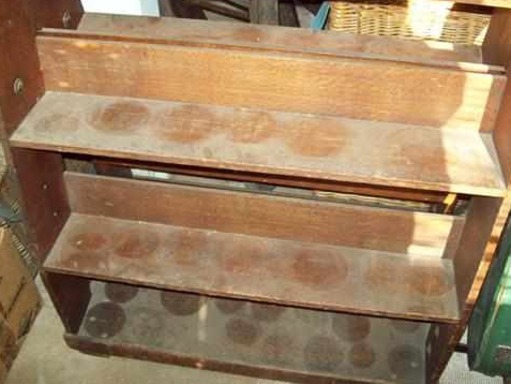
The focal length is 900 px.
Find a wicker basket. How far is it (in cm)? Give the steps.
Pixel: (410, 19)
Edges: (331, 13), (487, 26)
Apparent size = sqrt((487 - 331)**2 + (26 - 13)**2) = 157 px
Real size ~ 33.7 cm
Distance from the camera = focal length * real size / apparent size = 900 * 33.7 / 157 = 193.2 cm
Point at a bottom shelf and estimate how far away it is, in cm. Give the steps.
Pixel: (249, 336)
Edges: (85, 320), (422, 355)
Apparent size = sqrt((422 - 85)**2 + (355 - 320)**2) = 339 px
Real size ~ 81.6 cm
Distance from the camera = focal length * real size / apparent size = 900 * 81.6 / 339 = 216.6 cm
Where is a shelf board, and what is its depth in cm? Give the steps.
Pixel: (264, 144)
Edges: (24, 122), (499, 170)
Apparent size = sqrt((499 - 24)**2 + (170 - 122)**2) = 477 px
Real size ~ 91.2 cm
Distance from the camera = focal length * real size / apparent size = 900 * 91.2 / 477 = 172.1 cm
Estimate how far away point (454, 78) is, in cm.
165.1
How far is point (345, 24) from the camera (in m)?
1.960
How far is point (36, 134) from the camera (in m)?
1.719
